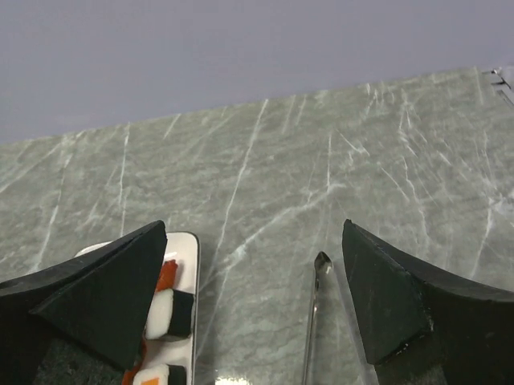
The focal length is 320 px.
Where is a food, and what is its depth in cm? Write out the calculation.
Position in the image: (169, 373)
Edge pixels: (137, 374), (185, 374)
Size in pixels = 185 - 137 = 48 px
Real size ~ 4.0 cm
Depth = focal length * real size / size in pixels = 320 * 4.0 / 48 = 26.7 cm
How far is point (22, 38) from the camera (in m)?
0.440
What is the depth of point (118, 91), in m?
0.507
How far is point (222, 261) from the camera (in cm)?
35.4
